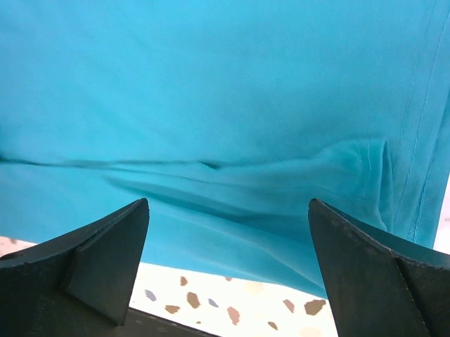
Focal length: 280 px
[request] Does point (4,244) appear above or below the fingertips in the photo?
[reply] below
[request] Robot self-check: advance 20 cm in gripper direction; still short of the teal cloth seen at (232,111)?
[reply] no
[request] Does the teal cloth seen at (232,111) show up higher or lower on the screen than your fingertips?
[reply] higher
